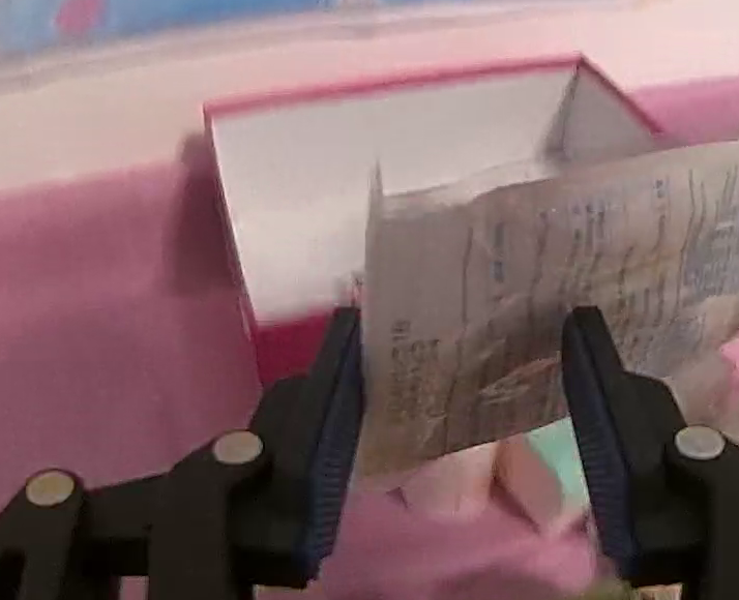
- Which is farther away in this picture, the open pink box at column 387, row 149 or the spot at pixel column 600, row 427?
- the open pink box at column 387, row 149
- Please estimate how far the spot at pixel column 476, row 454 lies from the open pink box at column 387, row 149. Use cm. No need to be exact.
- about 25 cm
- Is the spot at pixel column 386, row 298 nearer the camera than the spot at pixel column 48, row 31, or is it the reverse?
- the spot at pixel column 386, row 298
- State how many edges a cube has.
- A cube has twelve edges.
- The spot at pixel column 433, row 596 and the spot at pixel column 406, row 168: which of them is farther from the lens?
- the spot at pixel column 406, row 168
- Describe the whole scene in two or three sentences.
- A black two-jawed gripper is over a pink surface, with a crinkled, printed, greyish-tan packet or sheet in front of it. Behind that is an open box with a white inside and dark pink edges. A few pastel objects are partly visible below the printed item, and there is a pale strip and a patch of blue at the top.
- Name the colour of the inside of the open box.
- White or off-white.
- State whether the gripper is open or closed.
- The gripper is open, with a wide gap between its jaws.
